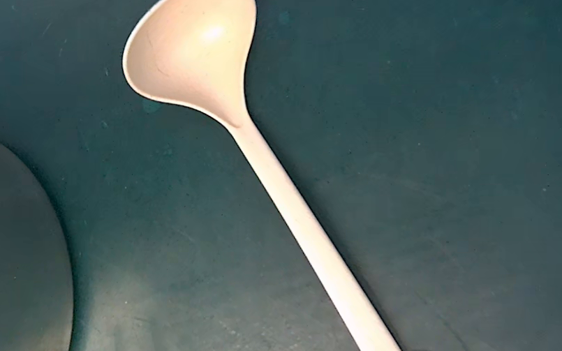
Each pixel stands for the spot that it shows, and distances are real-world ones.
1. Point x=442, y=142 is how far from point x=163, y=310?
Roughly 20.2 cm in a straight line.
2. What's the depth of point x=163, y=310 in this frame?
The camera is 32.0 cm from point x=163, y=310.
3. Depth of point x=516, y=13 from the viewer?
Maybe 30.5 cm.
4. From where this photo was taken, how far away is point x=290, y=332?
The depth is 31.2 cm.
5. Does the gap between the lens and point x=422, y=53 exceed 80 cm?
No
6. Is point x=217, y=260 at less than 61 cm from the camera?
Yes
